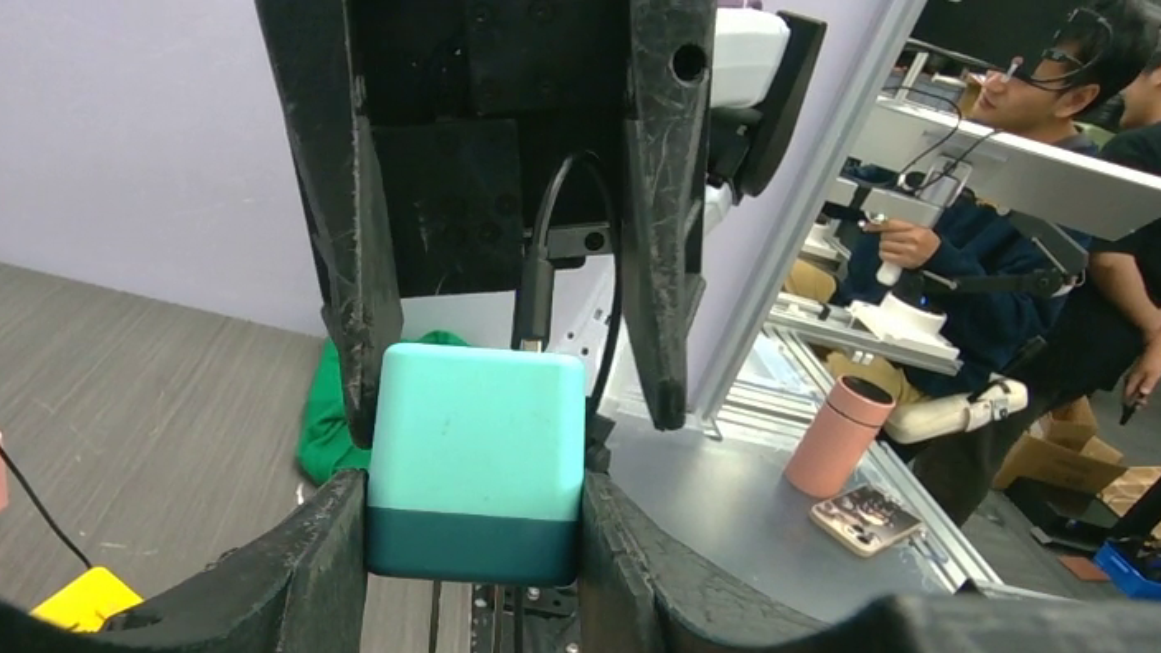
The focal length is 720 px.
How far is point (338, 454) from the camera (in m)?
0.628
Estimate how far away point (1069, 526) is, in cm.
288.8
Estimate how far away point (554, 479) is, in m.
0.132
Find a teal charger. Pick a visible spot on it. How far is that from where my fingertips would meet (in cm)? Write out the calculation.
Where the fingertips would meet: at (467, 486), depth ≈ 14.9 cm
Teal charger: at (477, 470), depth ≈ 13.3 cm
Forward = object depth − fingertip depth = 13.3 − 14.9 = -1.6 cm
Right of the fingertips ≈ 0.2 cm
Down from the fingertips ≈ -0.5 cm
Total distance = √(forward² + right² + down²) = √((-1.6)² + 0.2² + (-0.5)²) = 1.7 cm
